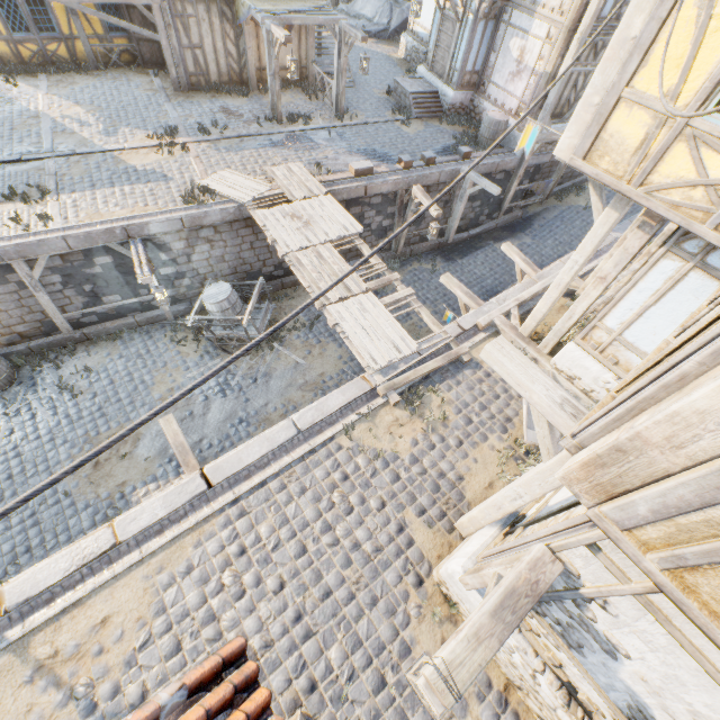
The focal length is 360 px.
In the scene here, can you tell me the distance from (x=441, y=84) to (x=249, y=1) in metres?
8.27

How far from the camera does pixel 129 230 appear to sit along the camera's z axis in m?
9.85

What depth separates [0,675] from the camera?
180 inches

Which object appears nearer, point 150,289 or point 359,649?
point 359,649

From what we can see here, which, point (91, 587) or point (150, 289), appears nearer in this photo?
point (91, 587)

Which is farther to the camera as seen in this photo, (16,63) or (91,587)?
(16,63)

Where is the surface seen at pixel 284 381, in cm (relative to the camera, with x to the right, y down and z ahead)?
(-238, 69, 1127)

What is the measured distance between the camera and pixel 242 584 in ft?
17.7

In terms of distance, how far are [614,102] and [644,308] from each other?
3316 mm

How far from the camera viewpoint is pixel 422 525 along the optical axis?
6141 millimetres

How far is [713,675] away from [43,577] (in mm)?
7445

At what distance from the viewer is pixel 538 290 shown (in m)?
9.66

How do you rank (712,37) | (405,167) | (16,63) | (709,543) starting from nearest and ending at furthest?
(709,543)
(712,37)
(405,167)
(16,63)

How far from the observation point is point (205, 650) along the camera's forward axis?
16.1 feet

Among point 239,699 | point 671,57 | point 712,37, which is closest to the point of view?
point 239,699

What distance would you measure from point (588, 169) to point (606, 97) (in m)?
0.90

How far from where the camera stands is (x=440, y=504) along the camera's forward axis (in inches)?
251

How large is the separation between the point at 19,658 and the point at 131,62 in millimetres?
21124

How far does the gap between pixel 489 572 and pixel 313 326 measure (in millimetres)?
9832

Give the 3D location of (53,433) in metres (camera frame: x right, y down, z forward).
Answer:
(-8.18, 1.97, 9.61)

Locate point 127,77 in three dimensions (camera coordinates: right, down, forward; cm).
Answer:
(-989, -1204, 1532)

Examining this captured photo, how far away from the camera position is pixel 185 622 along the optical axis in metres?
5.06

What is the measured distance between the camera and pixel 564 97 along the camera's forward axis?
47.0 ft
